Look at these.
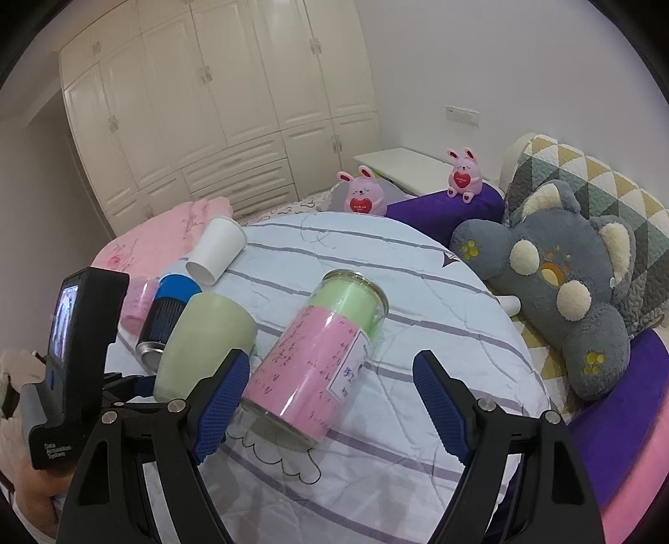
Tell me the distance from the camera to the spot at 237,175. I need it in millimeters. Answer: Approximately 1711 mm.
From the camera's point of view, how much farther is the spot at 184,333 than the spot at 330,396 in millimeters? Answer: Approximately 36 mm.
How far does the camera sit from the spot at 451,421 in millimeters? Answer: Approximately 72 mm.
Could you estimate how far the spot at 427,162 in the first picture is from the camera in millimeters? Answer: Approximately 1293 mm.
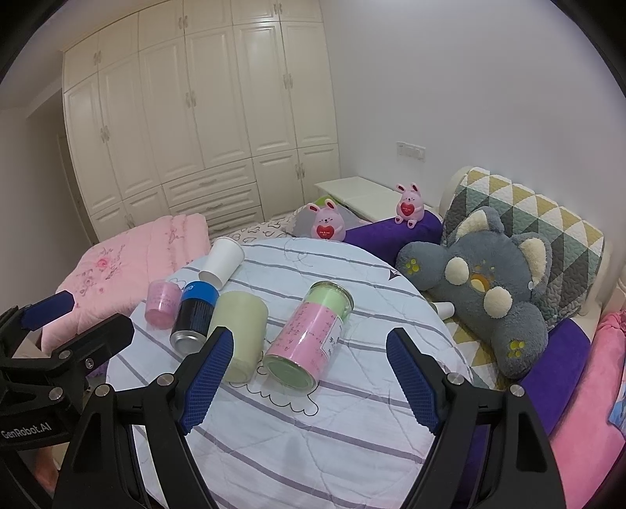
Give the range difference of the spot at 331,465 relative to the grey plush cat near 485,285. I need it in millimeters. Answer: Approximately -402 mm.
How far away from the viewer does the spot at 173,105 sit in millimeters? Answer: Approximately 1322 mm.
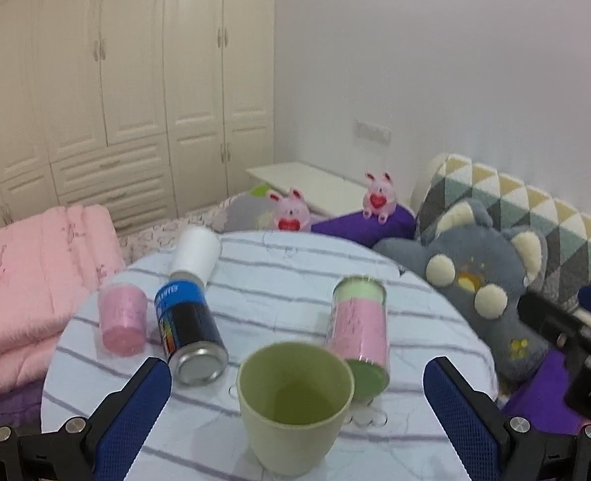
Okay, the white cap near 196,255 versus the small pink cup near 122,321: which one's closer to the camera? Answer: The small pink cup.
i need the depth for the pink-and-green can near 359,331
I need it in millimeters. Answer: Approximately 274 mm.
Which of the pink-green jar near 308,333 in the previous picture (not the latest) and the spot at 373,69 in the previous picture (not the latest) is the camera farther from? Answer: The spot at 373,69 in the previous picture (not the latest).
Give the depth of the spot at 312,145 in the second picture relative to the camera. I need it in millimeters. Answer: Approximately 1927 mm.
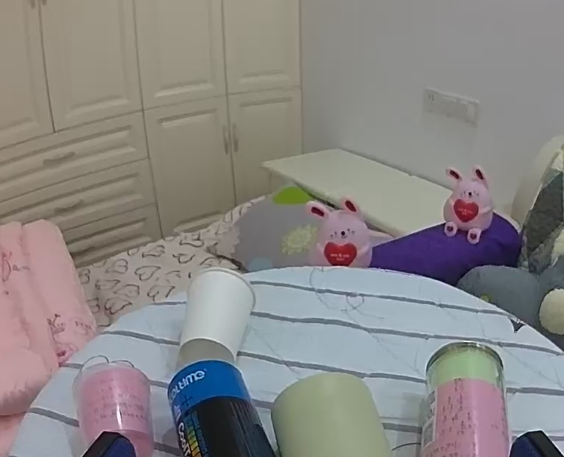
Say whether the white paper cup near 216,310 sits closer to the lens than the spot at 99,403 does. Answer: No.
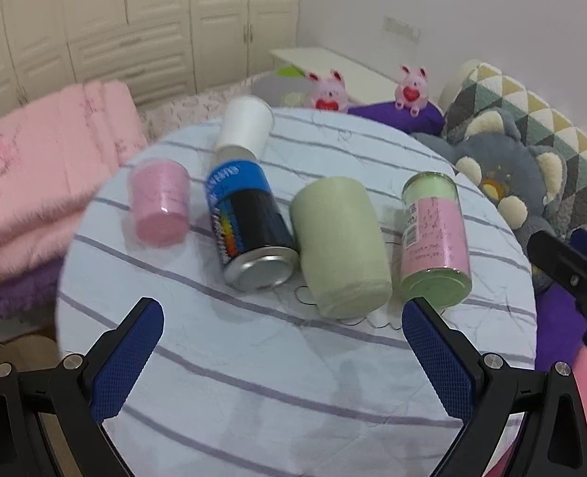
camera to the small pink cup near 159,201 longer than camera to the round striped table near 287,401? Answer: Yes.
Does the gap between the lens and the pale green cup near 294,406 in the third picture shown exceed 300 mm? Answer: No.
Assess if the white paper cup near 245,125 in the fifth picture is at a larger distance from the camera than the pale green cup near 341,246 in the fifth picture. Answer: Yes.
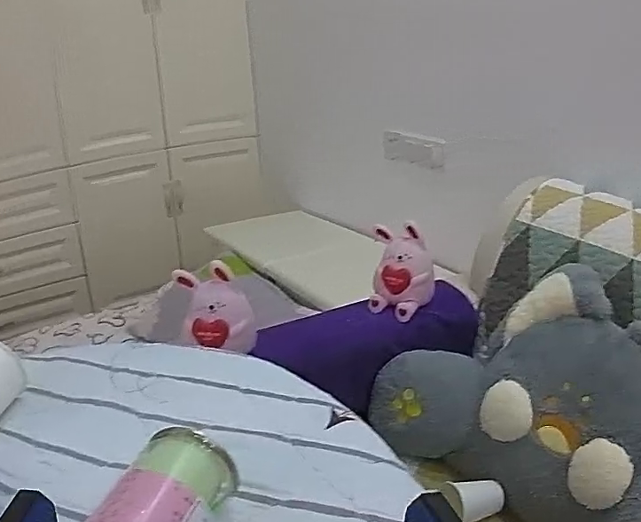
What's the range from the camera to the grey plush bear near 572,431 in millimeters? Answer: Approximately 669 mm.
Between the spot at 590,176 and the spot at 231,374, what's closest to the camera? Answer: The spot at 231,374.
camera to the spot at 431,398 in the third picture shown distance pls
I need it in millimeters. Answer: Approximately 94 mm.
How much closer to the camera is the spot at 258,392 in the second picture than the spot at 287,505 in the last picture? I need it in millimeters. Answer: 83 mm.
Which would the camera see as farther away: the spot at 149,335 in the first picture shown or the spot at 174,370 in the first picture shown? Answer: The spot at 149,335 in the first picture shown.
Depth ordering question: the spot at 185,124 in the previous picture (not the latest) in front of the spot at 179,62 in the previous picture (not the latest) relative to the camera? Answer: Yes.
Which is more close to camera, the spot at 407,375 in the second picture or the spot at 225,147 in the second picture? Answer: The spot at 407,375 in the second picture.
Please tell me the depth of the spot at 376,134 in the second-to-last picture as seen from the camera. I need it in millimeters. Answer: Approximately 432 mm.
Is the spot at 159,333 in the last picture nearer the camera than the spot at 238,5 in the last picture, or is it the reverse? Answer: The spot at 159,333 in the last picture.
